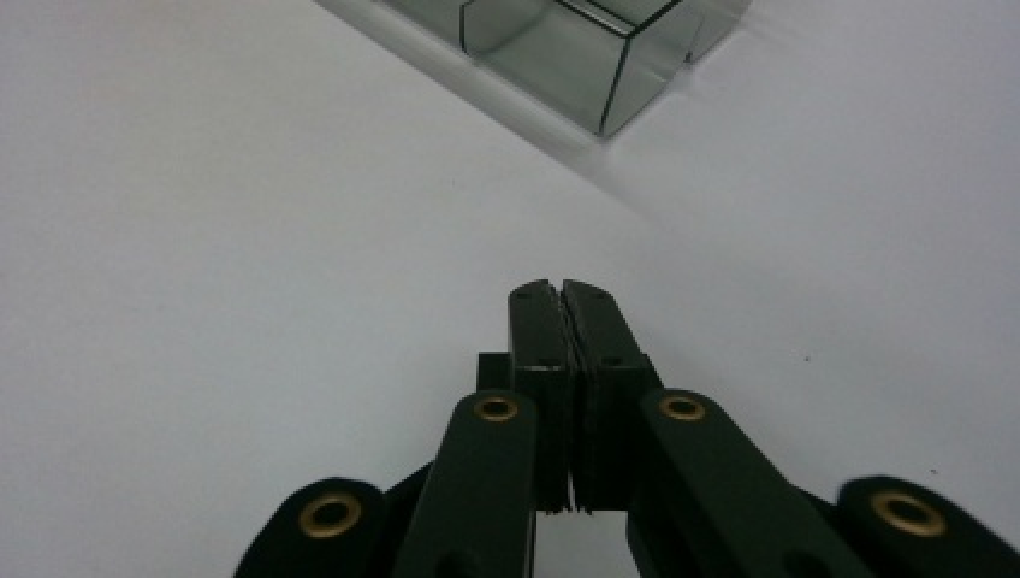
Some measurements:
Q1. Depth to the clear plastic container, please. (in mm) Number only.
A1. 154

